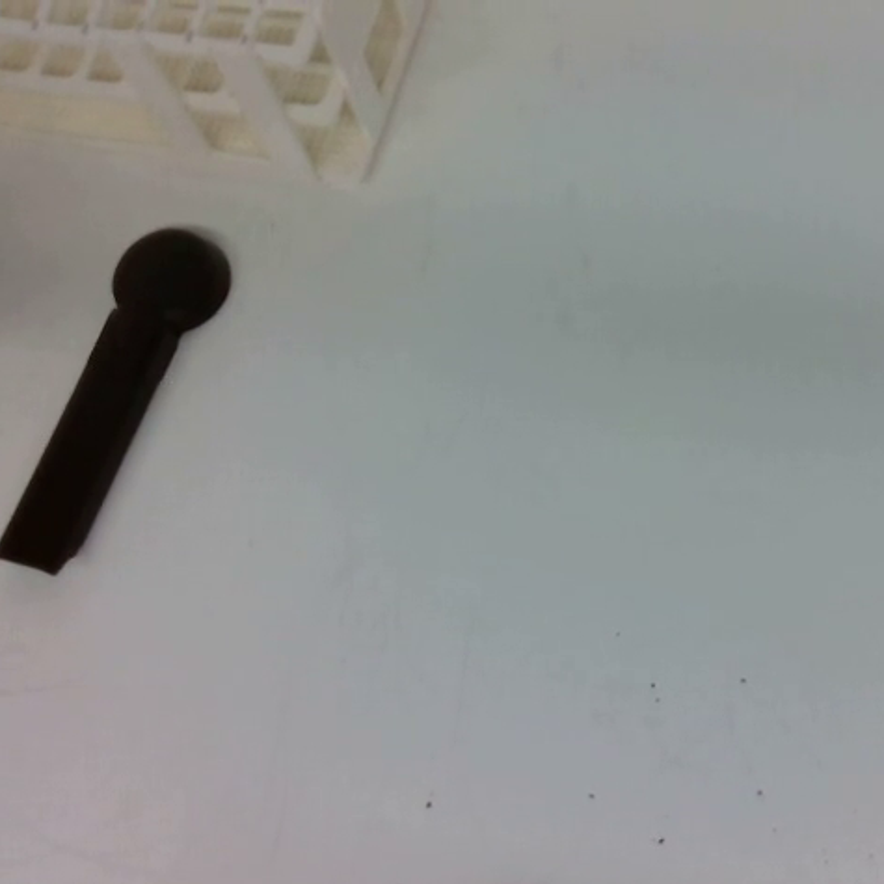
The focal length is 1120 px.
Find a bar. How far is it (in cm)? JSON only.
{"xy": [116, 401], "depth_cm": 42.9}
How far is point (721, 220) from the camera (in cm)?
45.2
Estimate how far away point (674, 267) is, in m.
0.447
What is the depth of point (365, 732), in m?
0.385
